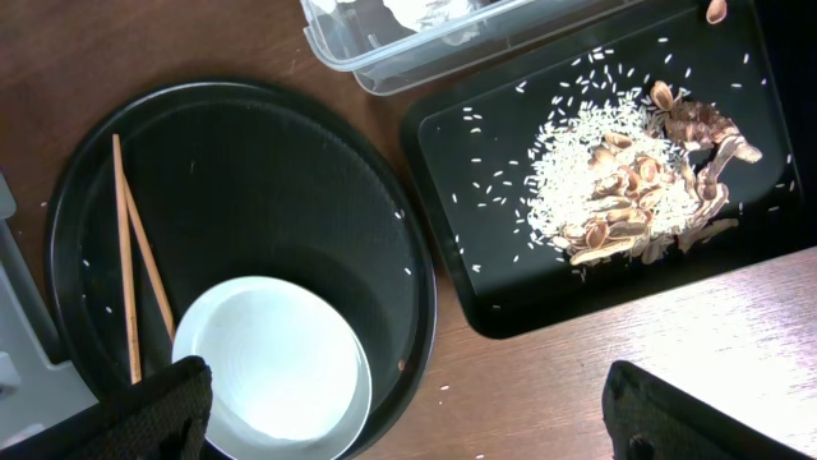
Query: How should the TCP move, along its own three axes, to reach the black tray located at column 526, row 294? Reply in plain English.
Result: In the end effector's own frame, reaching the black tray located at column 526, row 294 takes a move of 3.8 in to the right, 4.6 in down and 8.4 in forward.
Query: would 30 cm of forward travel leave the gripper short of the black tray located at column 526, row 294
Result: Nope.
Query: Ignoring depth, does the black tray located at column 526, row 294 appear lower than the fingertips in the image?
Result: Nope.
